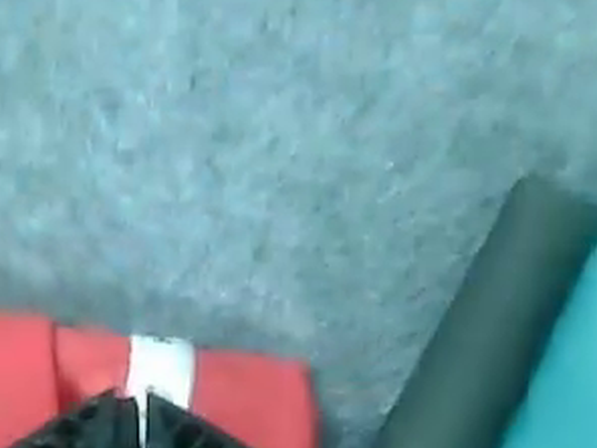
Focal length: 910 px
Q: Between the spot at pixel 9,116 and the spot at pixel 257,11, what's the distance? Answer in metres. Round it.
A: 0.04
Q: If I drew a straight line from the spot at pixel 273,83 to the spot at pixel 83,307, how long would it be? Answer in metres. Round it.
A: 0.05
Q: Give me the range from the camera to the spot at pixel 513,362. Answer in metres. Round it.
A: 0.15
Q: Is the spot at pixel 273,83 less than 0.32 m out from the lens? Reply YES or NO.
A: YES.
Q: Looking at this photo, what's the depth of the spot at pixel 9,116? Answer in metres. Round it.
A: 0.14
